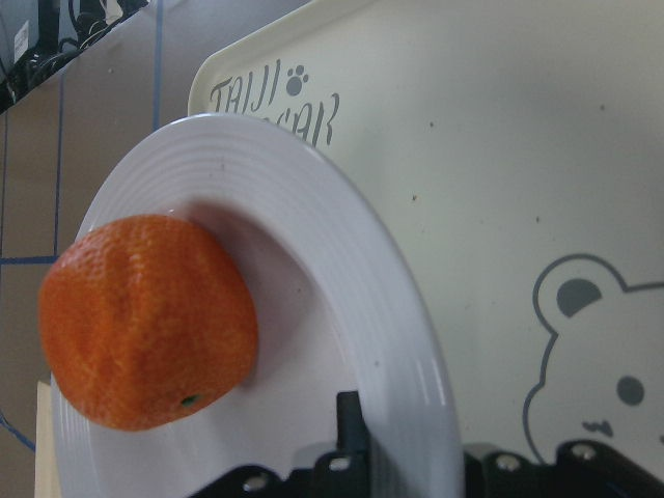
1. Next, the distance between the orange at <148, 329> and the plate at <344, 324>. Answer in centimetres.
I get 7.0 centimetres.
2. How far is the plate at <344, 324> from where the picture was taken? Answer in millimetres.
Around 131 millimetres.
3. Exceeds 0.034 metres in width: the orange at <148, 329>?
yes
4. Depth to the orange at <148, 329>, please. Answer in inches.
6.3 inches from the camera.
